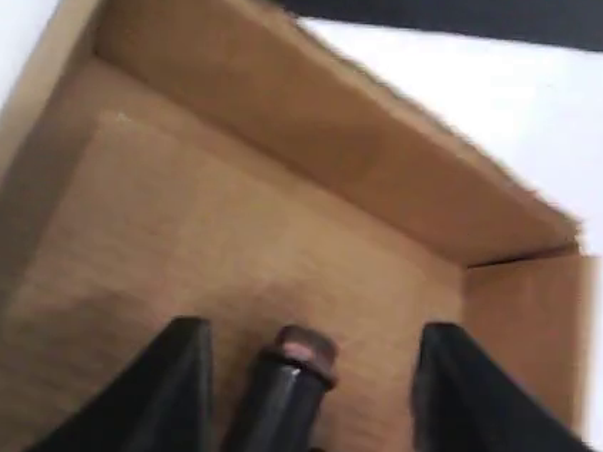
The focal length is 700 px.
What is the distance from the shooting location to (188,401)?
0.10 metres

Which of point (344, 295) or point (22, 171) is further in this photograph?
point (344, 295)

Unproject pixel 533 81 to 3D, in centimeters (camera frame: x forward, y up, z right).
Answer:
(27.0, 5.6, 9.0)

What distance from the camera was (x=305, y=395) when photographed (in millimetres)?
160

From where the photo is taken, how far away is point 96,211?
0.16 m

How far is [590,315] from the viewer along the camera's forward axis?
19.0 centimetres

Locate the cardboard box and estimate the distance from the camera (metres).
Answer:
[322,156], 0.184 metres

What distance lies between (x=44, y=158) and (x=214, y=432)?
7.1cm

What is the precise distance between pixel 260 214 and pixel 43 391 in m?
0.07

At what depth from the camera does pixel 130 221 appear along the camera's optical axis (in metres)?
0.16

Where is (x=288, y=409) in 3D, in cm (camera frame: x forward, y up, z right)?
(15.7, -4.0, -0.3)

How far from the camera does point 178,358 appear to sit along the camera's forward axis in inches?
3.93

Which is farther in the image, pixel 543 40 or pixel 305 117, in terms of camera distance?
pixel 543 40

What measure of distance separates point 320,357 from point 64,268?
6.0cm

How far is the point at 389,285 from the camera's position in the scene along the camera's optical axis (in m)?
0.20

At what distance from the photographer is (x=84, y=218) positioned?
154 mm

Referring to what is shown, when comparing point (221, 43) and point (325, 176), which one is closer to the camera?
point (221, 43)

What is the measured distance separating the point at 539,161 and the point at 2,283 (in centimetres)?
19.4
